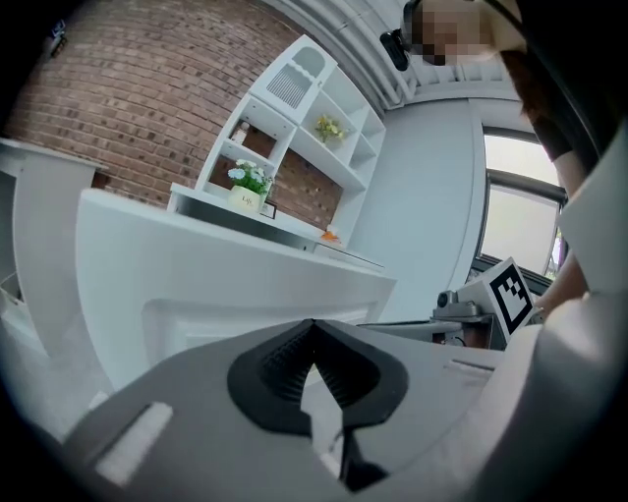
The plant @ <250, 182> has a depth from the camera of 487 mm.
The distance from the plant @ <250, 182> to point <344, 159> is 702 mm.
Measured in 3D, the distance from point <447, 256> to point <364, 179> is 882 mm.
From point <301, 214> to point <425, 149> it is 1383 mm.
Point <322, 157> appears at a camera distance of 864 mm.
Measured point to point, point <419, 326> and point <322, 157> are 1012 mm apart.
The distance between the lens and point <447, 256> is 878 mm.
